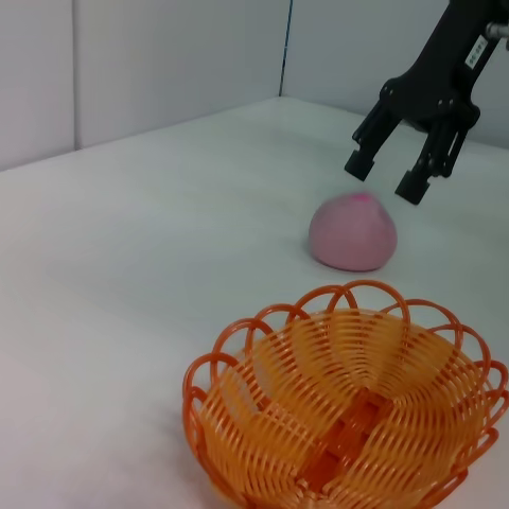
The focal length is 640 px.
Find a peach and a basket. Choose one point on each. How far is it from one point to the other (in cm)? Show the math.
Peach: at (353, 232), depth ≈ 42.8 cm
Basket: at (291, 403), depth ≈ 29.3 cm
Offset in the image plane ≈ 9.1 cm
Depth offset = 42.8 - 29.3 = 13.5 cm
Distance = sqrt(offset in the image plane^2 + depth offset^2) = sqrt(9.1^2 + 13.5^2) = 16.3 cm
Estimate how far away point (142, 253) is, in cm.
42.8
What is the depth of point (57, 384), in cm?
30.5
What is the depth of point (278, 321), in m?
0.377
